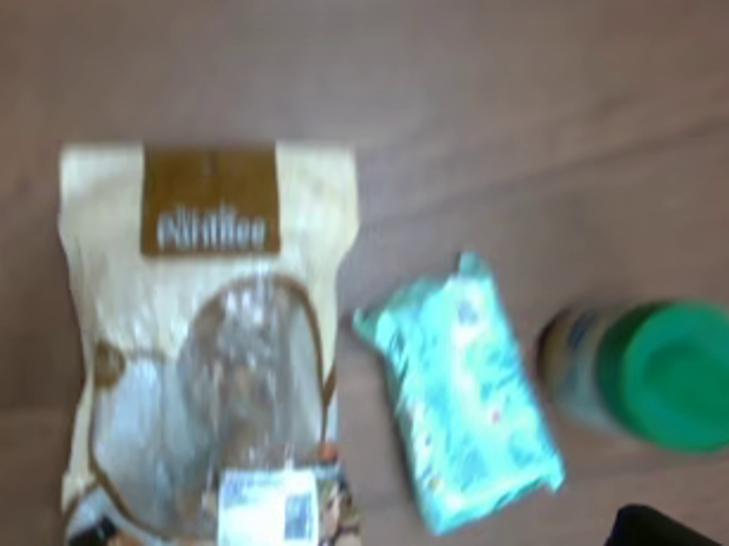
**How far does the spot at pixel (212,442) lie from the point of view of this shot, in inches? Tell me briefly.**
About 14.7 inches from the camera.

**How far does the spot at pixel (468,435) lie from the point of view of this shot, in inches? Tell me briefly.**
About 15.8 inches from the camera.

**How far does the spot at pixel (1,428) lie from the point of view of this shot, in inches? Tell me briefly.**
About 14.8 inches from the camera.

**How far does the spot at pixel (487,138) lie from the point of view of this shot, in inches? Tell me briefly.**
About 17.2 inches from the camera.

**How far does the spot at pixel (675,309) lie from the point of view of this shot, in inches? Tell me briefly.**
About 14.3 inches from the camera.

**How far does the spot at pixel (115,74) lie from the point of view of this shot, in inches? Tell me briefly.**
About 15.6 inches from the camera.

